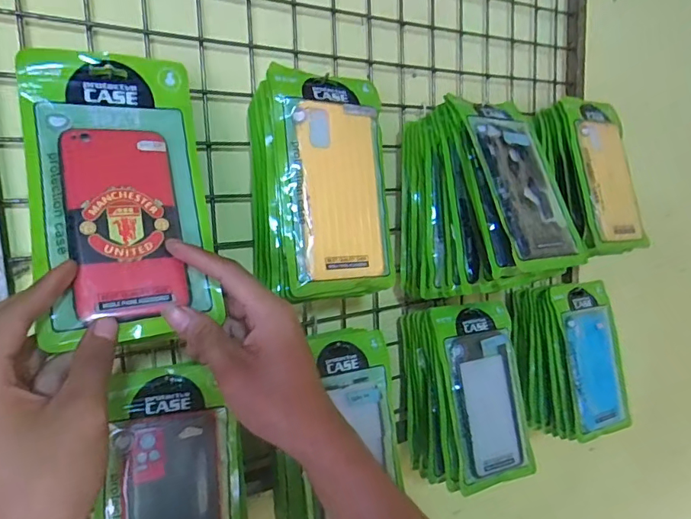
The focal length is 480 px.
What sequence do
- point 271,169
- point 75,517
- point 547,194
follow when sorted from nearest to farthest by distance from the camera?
point 75,517, point 271,169, point 547,194

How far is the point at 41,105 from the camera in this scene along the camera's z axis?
330 mm

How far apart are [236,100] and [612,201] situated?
0.489 metres

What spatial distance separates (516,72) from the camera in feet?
2.425

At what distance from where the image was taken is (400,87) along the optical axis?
2.031 ft

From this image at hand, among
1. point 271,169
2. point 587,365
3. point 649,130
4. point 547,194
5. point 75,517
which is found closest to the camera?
point 75,517

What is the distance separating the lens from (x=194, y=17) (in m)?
0.476

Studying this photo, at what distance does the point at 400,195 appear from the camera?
0.624 meters

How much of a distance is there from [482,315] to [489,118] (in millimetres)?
234

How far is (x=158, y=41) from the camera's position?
0.460m

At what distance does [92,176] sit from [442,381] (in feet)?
1.391

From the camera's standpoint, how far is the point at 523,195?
50.0cm

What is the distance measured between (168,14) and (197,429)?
1.276 ft

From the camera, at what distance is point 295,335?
319 mm

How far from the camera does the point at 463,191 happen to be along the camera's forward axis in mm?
517

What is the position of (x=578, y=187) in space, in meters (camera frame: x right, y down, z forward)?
(0.312, -0.097, 0.637)

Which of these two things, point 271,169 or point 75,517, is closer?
point 75,517

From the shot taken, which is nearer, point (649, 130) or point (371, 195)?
point (371, 195)

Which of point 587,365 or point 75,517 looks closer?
point 75,517

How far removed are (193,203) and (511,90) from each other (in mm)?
567

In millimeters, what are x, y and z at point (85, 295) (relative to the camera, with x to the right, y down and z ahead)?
(-168, 23, 308)

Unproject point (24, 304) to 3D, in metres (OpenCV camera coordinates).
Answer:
(-0.182, 0.026, 0.270)

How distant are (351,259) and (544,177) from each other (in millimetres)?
259
